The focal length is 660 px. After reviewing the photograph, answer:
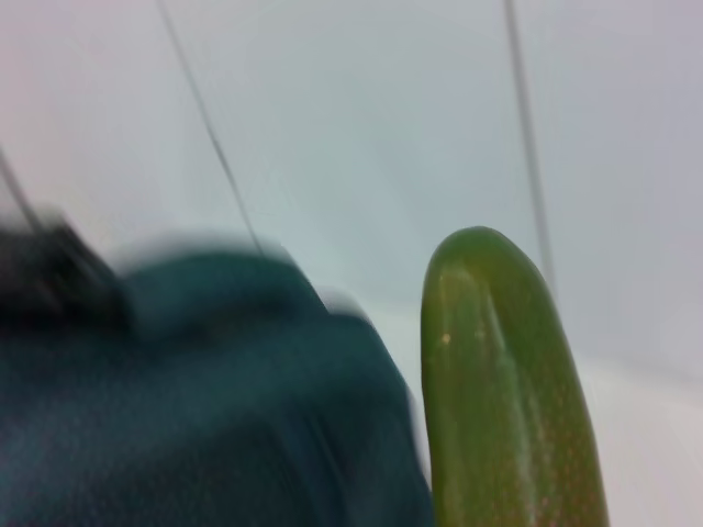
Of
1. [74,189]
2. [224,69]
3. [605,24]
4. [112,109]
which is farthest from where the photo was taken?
[74,189]

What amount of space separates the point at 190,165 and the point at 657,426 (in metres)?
0.543

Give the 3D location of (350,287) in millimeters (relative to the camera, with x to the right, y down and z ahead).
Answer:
(-9, 23, 713)

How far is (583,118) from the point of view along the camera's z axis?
43.9 centimetres

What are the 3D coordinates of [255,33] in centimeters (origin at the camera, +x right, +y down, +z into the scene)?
(-8.9, -19.8, 57.0)

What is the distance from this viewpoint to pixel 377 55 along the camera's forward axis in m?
0.507

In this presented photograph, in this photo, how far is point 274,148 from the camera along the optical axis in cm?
65.0

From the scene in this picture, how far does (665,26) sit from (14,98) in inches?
36.23

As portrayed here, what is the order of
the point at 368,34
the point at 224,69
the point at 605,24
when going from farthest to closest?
1. the point at 224,69
2. the point at 368,34
3. the point at 605,24

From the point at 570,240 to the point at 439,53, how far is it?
168 millimetres

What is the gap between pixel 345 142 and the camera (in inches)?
23.26

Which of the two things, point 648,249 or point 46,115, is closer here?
point 648,249

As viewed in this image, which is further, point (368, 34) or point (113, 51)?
point (113, 51)

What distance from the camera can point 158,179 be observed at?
82.6 cm

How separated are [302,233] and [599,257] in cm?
32.3

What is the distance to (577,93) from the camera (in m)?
0.432

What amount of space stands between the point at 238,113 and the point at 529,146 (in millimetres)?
299

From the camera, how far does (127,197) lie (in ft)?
3.029

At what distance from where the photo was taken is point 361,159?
0.592m

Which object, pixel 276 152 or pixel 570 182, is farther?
pixel 276 152

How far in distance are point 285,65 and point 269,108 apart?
0.055 meters

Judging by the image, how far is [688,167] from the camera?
16.20 inches

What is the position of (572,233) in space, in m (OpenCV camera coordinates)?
(0.157, -0.024, 0.492)
